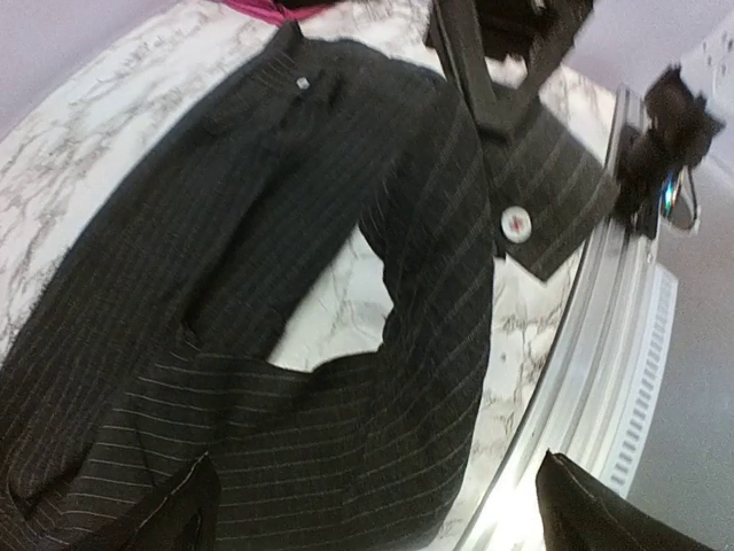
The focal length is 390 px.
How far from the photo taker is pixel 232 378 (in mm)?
235

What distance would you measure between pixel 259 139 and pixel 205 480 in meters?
0.317

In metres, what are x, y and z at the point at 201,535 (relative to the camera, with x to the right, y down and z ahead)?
(-0.045, 0.066, 0.080)

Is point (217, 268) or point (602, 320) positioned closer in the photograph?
point (217, 268)

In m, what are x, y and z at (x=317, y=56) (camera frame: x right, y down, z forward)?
(-0.067, -0.265, 0.398)

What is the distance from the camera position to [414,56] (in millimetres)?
435

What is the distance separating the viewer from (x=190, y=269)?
282mm

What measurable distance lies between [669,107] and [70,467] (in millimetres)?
606

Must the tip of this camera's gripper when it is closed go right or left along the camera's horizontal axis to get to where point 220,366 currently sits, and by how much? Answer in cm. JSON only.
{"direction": "left", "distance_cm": 9.9}

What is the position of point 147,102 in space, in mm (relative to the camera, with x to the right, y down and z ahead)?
(-270, -214, 372)

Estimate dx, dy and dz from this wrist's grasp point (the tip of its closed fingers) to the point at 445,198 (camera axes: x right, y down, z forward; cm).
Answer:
(2.3, -8.2, 3.3)

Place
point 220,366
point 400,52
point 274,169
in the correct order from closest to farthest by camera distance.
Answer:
1. point 220,366
2. point 274,169
3. point 400,52

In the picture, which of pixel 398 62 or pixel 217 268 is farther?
pixel 398 62

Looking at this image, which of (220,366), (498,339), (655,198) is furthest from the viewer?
(655,198)

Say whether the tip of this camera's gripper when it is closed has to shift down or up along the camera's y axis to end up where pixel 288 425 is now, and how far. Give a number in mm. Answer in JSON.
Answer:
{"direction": "down", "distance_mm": 44}

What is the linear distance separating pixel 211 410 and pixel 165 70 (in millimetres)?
428

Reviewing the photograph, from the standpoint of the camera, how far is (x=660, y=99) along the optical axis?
295 mm

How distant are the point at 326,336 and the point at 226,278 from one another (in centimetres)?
8.6

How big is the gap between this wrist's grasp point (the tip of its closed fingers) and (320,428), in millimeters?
171

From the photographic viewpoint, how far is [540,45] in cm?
12.5

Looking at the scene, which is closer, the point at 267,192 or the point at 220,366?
the point at 220,366

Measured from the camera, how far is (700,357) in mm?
308

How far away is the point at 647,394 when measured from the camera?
0.947 feet

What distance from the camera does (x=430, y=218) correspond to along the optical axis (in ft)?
0.432

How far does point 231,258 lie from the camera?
0.920 feet

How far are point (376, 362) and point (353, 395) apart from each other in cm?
2.9

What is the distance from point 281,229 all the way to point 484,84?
21.1 centimetres
